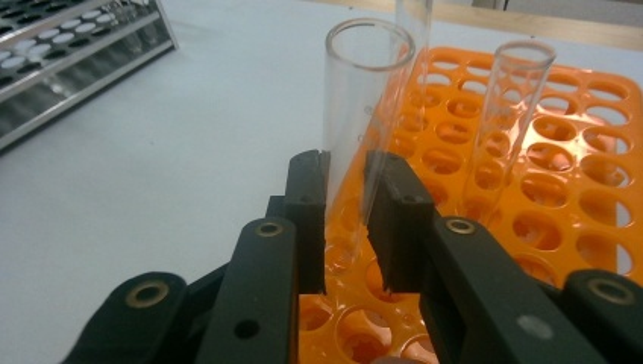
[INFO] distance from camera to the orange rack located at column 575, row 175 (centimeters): 14.6
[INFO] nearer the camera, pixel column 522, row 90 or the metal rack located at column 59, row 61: pixel column 522, row 90
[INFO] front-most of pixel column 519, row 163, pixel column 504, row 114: pixel column 504, row 114
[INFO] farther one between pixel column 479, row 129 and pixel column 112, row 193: pixel column 112, row 193
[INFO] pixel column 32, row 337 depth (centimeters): 16.8
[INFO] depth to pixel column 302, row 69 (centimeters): 31.7
